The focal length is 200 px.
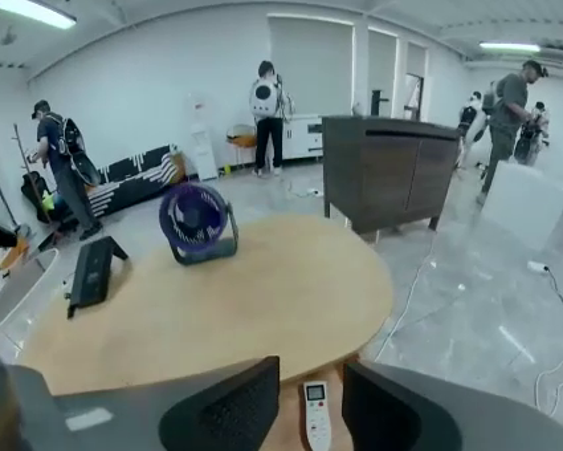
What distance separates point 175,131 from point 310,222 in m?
3.260

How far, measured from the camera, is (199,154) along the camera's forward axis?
2.954 m

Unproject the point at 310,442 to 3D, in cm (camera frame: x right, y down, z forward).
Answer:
(3.1, 34.4, 20.5)

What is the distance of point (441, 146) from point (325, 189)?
794mm

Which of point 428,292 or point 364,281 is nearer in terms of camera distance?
point 364,281

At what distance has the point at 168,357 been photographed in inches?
10.51

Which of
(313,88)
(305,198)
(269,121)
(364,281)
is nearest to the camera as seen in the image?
(364,281)

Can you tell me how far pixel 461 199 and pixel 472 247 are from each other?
43.20 inches

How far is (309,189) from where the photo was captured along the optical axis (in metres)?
2.158

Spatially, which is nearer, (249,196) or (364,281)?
(364,281)

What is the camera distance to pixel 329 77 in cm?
308.7

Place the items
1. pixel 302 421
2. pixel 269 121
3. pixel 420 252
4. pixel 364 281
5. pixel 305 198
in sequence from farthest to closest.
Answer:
pixel 269 121, pixel 305 198, pixel 420 252, pixel 364 281, pixel 302 421

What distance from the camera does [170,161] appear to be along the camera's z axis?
256.9 cm

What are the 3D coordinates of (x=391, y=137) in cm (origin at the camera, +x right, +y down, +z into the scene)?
(51.1, -44.6, 85.6)

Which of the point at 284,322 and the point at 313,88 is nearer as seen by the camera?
the point at 284,322

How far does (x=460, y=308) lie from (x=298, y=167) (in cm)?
281.4

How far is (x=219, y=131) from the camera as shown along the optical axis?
10.101 ft

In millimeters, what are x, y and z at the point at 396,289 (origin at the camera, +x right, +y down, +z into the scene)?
(566, 308, 841)

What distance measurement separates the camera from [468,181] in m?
2.367

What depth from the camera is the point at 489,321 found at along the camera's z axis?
54.8cm

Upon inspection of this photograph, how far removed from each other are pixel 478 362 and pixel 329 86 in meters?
4.037

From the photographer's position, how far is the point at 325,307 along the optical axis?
1.052 feet

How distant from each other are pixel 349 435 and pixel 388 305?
240 millimetres
